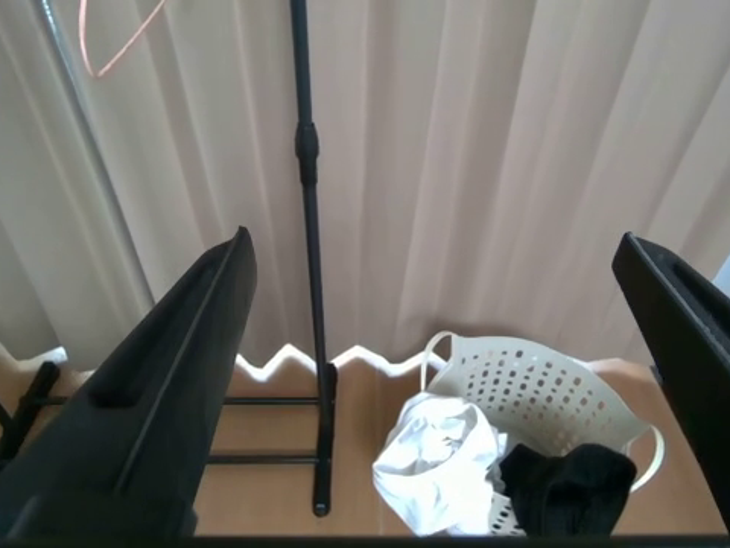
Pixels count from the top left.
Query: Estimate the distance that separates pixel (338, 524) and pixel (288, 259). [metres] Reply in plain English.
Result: The distance from pixel (338, 524) to pixel (288, 259) is 0.626 meters.
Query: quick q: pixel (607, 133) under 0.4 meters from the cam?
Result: No
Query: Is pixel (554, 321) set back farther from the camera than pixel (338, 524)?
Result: Yes
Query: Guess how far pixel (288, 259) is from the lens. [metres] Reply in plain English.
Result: The depth of pixel (288, 259) is 1.221 meters.
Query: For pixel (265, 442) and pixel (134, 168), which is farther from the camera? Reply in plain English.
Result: Comparing pixel (134, 168) and pixel (265, 442), the more distant object is pixel (265, 442).
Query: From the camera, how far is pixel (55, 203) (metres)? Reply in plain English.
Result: The distance from the camera to pixel (55, 203) is 1.095 meters.
